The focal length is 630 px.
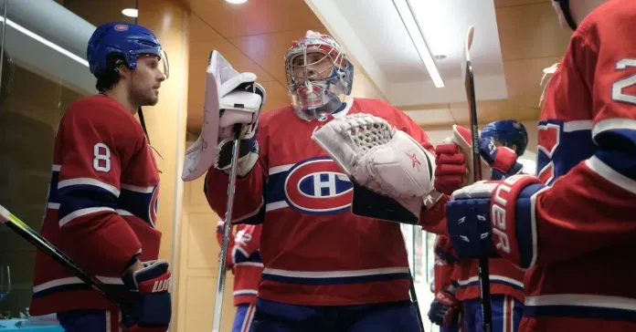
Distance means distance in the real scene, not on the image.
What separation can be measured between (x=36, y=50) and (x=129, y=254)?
6.61 feet

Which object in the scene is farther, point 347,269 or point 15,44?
point 15,44

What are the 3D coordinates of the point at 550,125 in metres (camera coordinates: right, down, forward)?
(0.41, -0.07, 1.11)

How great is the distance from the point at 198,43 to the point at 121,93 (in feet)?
9.48

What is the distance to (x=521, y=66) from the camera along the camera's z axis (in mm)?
6008

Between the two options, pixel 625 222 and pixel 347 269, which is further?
pixel 347 269

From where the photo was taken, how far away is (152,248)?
81.6 inches

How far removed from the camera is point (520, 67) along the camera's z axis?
6035 millimetres

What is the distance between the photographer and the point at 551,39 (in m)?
5.32

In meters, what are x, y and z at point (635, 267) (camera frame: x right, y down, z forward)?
(0.49, 0.16, 0.98)

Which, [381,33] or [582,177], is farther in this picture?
[381,33]

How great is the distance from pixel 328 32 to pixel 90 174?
3405 mm

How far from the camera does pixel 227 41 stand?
16.5 ft

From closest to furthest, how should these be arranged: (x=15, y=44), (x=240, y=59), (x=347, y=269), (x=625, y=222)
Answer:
(x=625, y=222) < (x=347, y=269) < (x=15, y=44) < (x=240, y=59)

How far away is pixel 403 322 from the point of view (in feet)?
5.76

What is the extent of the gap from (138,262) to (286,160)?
0.53 metres

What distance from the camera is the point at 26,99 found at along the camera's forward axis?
3.48 m

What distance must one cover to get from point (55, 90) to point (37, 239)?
2.20 meters

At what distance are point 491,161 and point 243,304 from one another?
7.36 ft

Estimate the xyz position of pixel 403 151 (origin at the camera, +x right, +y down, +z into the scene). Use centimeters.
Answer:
(21, -4, 157)

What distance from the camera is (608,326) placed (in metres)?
0.97

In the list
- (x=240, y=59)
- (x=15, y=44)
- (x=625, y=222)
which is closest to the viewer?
(x=625, y=222)

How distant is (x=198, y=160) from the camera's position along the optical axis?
1.71 metres
